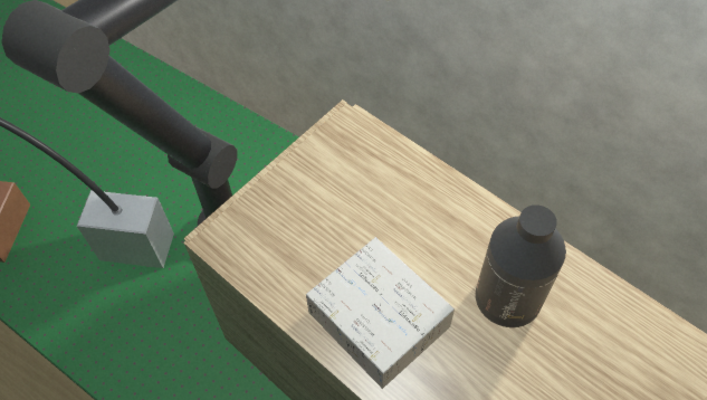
[request] Give me the direct distance from the box at (379,311) to the bottle at (521,267). Reply in plain English.
[reply] Between the box at (379,311) and the bottle at (521,267), the distance is 0.14 m.
[request] Depth comparison between the surface at (323,220) and the box at (379,311): which is farther? Reply in plain English.
[reply] Of the surface at (323,220) and the box at (379,311), the camera is farther from the surface at (323,220).
[request] Camera-to-bottle at (521,267) range? Reply in plain English.
[reply] The estimated depth of the bottle at (521,267) from the camera is 0.62 m.
[request] What is the Euclidean distance between the surface at (323,220) and the surface at (170,243)? Reply in plain English.
[reply] distance from the surface at (323,220) to the surface at (170,243) is roughly 0.39 m
[request] Checking: how far is the surface at (2,136) from my camera right now? Reply in plain English.
[reply] The surface at (2,136) lies at roughly 1.20 m from the camera.
[request] Of the two, the surface at (531,236) and the surface at (137,39), which one is farther back? Reply in plain English.
[reply] Of the surface at (531,236) and the surface at (137,39), the one with the larger depth is the surface at (137,39).
[request] Quick one: depth of the surface at (162,220)? Reply in plain English.
[reply] The distance from the camera to the surface at (162,220) is 1.03 m.
